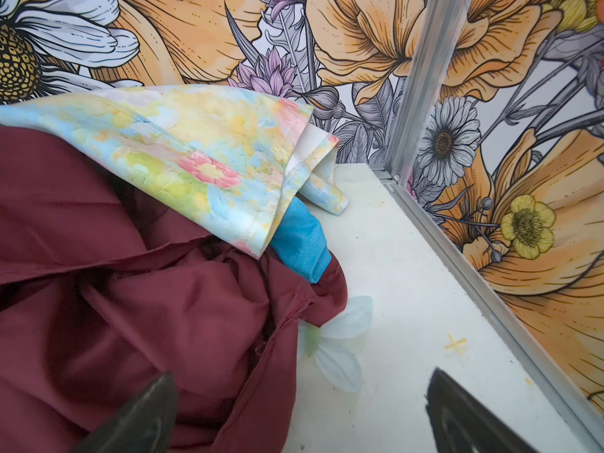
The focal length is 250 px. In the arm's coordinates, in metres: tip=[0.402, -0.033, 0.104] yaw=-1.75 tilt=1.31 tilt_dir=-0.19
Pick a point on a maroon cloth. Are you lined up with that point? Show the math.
Maroon cloth: pixel (96, 293)
Going straight down, the gripper lands at: (293, 437)
Gap right in the image ≈ -0.103 m
Gap up in the image ≈ 0.043 m
Image right, in the arm's axes = (cos(yaw), sin(yaw)) = (cos(-1.75), sin(-1.75)) = (-0.178, -0.984)
Image up, in the arm's axes = (-sin(yaw), cos(yaw)) = (0.984, -0.178)
Move = gap right · image right + gap up · image up = -0.103 · (-0.178, -0.984) + 0.043 · (0.984, -0.178) = (0.061, 0.094) m
Goal = tip + move = (0.402, -0.033) + (0.061, 0.094) = (0.463, 0.061) m
Distance to move = √(0.061² + 0.094²) = 0.112 m
Lined up (within 0.02 m)? 0.112 ≥ 0.02, so no
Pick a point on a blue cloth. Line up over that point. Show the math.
Blue cloth: pixel (299, 241)
Going straight down, the gripper lands at: (293, 437)
Gap right in the image ≈ 0.002 m
Gap up in the image ≈ 0.118 m
Image right, in the arm's axes = (cos(yaw), sin(yaw)) = (cos(-1.75), sin(-1.75)) = (-0.178, -0.984)
Image up, in the arm's axes = (-sin(yaw), cos(yaw)) = (0.984, -0.178)
Move = gap right · image right + gap up · image up = 0.002 · (-0.178, -0.984) + 0.118 · (0.984, -0.178) = (0.116, -0.023) m
Goal = tip + move = (0.402, -0.033) + (0.116, -0.023) = (0.518, -0.056) m
Distance to move = √(0.116² + (-0.023)²) = 0.118 m
Lined up already (within 0.02 m)? 0.118 ≥ 0.02, so no
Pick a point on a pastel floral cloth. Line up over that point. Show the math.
Pastel floral cloth: pixel (222, 150)
Going straight down, the gripper lands at: (293, 437)
Gap right in the image ≈ -0.065 m
Gap up in the image ≈ 0.169 m
Image right, in the arm's axes = (cos(yaw), sin(yaw)) = (cos(-1.75), sin(-1.75)) = (-0.178, -0.984)
Image up, in the arm's axes = (-sin(yaw), cos(yaw)) = (0.984, -0.178)
Move = gap right · image right + gap up · image up = -0.065 · (-0.178, -0.984) + 0.169 · (0.984, -0.178) = (0.178, 0.034) m
Goal = tip + move = (0.402, -0.033) + (0.178, 0.034) = (0.580, 0.001) m
Distance to move = √(0.178² + 0.034²) = 0.181 m
Lined up already (within 0.02 m)? 0.181 ≥ 0.02, so no
